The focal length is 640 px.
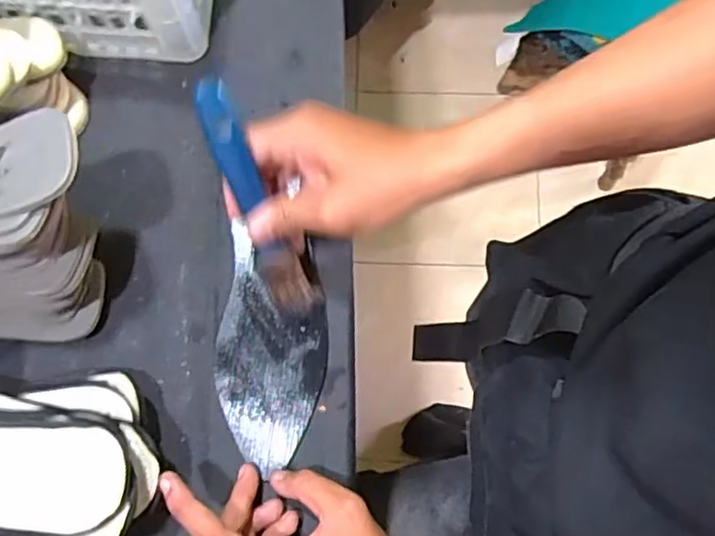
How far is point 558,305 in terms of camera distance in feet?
1.315

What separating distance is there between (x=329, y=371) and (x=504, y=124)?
0.199m

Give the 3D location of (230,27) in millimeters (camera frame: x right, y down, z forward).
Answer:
(-101, -190, 509)

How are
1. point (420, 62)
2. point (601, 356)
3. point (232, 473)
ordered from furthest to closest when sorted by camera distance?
point (420, 62) > point (232, 473) > point (601, 356)

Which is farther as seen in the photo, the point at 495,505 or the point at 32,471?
the point at 495,505

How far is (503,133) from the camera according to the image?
0.370 metres

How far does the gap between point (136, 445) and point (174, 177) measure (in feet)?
0.641

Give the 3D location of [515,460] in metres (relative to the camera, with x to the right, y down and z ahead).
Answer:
(0.100, 0.122, 0.406)

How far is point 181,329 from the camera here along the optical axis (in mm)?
451

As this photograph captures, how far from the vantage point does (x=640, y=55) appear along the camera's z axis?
347 millimetres

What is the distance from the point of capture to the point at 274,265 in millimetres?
421

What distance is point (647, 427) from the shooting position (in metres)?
0.291

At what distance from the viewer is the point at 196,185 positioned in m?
0.478

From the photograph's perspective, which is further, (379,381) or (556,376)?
(379,381)

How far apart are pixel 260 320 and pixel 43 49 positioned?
0.238 metres

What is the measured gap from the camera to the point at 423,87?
142.5 cm

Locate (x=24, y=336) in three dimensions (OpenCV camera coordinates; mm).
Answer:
(-227, 47, 437)

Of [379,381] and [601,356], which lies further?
[379,381]

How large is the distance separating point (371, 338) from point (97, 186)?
0.829 m

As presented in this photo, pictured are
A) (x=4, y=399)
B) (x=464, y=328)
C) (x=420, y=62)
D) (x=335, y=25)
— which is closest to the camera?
(x=4, y=399)

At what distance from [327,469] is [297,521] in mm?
39

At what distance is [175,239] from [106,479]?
0.174 m

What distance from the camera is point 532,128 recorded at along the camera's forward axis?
367 millimetres
